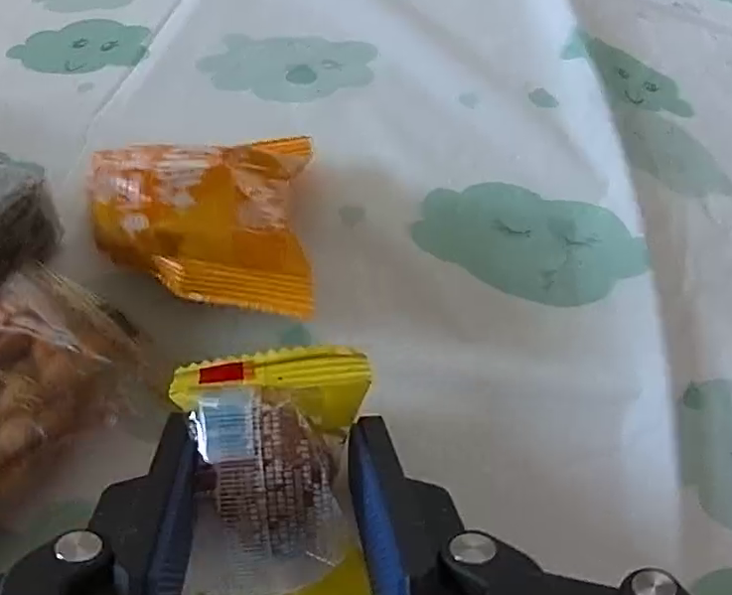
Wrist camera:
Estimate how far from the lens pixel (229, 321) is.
15.0 cm

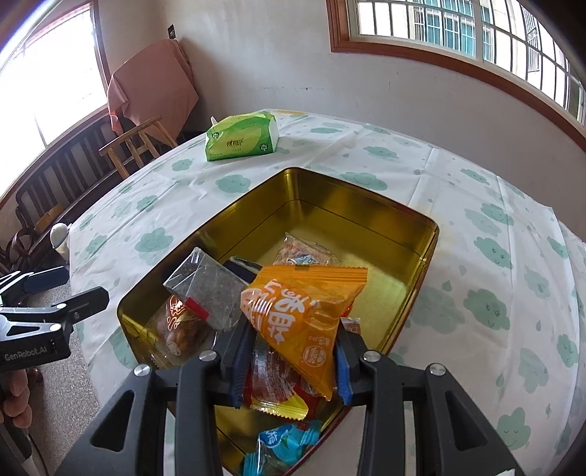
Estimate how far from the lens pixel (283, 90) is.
120.4 cm

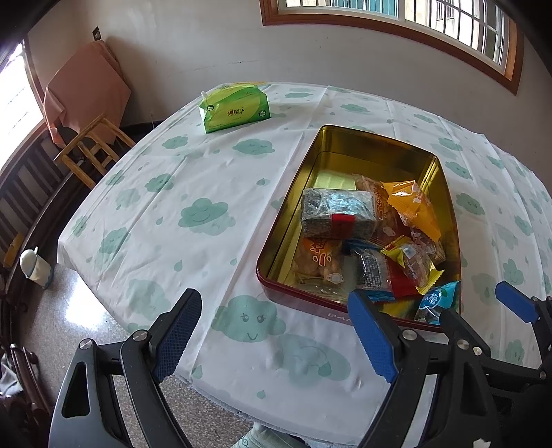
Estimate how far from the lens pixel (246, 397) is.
14.1 cm

